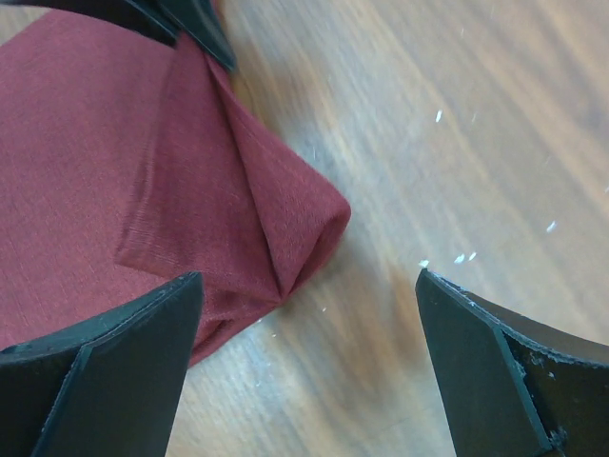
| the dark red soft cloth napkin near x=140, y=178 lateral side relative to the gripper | Left |
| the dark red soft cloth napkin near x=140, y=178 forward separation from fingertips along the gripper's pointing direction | 3.4 cm |
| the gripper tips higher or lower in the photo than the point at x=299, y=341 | Higher |
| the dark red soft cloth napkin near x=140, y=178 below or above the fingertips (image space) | Above |
